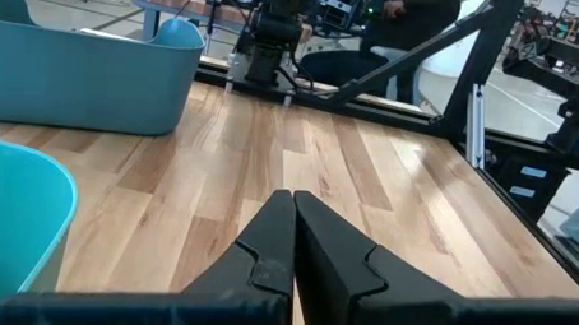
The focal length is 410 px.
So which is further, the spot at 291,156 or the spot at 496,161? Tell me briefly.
The spot at 496,161 is the farther one.
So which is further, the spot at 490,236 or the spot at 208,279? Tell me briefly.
The spot at 490,236 is the farther one.
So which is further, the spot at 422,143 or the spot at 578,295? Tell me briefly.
The spot at 422,143 is the farther one.
